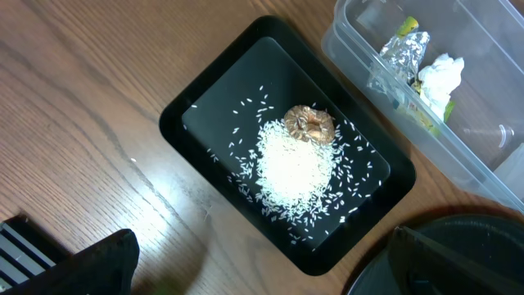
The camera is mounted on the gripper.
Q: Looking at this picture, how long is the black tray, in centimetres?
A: 28.0 cm or so.
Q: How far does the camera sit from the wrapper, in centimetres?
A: The camera is 32.1 cm from the wrapper.
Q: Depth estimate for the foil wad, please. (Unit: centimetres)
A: 32.1 cm.
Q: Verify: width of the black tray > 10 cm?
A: Yes
